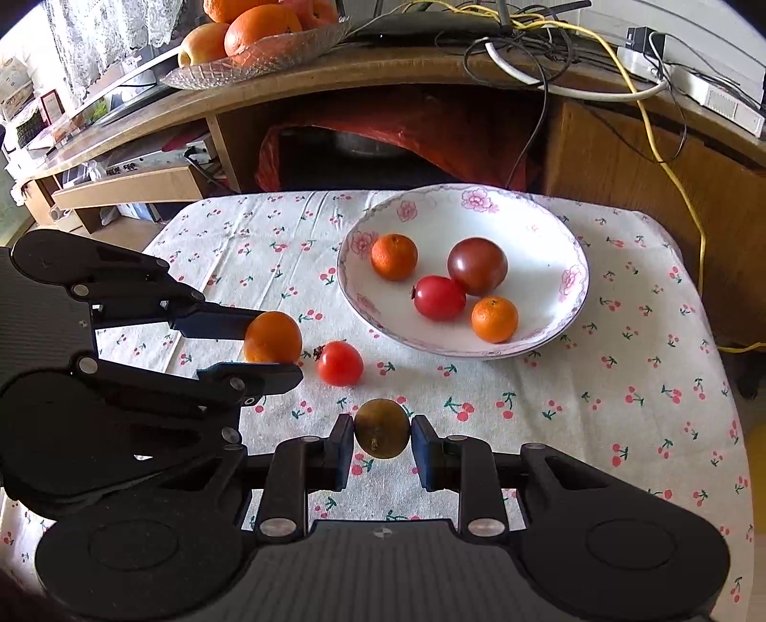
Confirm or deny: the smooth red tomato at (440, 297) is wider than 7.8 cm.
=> No
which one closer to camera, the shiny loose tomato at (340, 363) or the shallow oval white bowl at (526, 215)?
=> The shiny loose tomato
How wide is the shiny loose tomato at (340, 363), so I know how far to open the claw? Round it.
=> 3 cm
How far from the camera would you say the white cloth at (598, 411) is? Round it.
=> 19 cm
